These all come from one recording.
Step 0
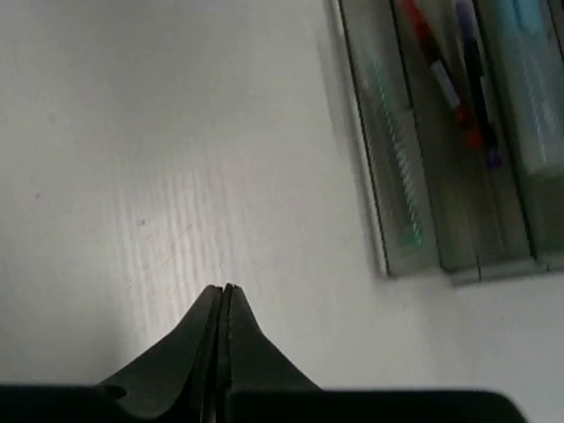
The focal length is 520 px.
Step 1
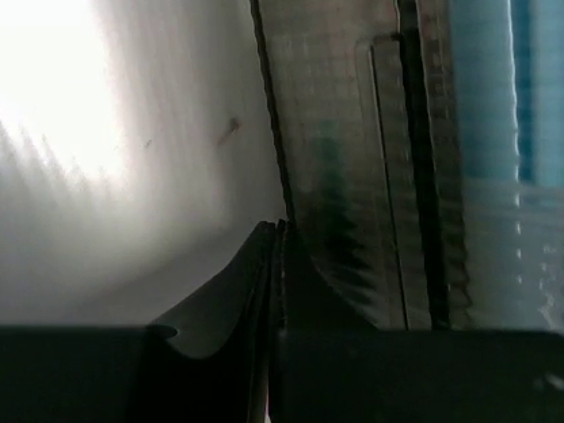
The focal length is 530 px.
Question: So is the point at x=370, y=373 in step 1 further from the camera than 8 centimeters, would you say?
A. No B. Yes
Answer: A. No

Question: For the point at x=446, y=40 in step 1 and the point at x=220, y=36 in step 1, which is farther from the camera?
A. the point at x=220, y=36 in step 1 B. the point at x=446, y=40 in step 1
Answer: A. the point at x=220, y=36 in step 1

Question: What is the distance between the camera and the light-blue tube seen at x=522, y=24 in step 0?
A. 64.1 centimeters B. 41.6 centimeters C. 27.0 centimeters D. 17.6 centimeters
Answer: C. 27.0 centimeters

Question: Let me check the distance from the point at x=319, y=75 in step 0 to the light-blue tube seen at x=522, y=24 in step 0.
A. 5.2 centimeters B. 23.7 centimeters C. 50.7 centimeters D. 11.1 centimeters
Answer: D. 11.1 centimeters

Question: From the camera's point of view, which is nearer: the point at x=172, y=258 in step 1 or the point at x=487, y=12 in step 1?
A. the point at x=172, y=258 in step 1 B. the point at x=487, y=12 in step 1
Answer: B. the point at x=487, y=12 in step 1

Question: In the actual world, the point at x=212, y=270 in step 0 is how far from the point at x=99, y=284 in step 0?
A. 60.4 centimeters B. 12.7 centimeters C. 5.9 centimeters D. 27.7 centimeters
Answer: C. 5.9 centimeters

